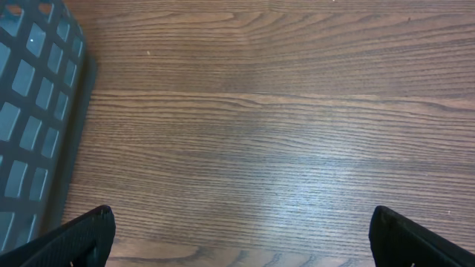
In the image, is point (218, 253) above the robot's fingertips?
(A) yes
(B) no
(B)

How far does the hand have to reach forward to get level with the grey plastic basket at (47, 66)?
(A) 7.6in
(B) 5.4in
(B)

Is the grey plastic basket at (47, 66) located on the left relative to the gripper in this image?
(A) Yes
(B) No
(A)

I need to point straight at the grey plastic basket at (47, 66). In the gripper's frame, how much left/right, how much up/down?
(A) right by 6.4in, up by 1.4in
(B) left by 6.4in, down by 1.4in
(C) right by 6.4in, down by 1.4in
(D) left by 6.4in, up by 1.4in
(D)

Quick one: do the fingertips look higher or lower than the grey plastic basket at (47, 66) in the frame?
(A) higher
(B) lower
(B)

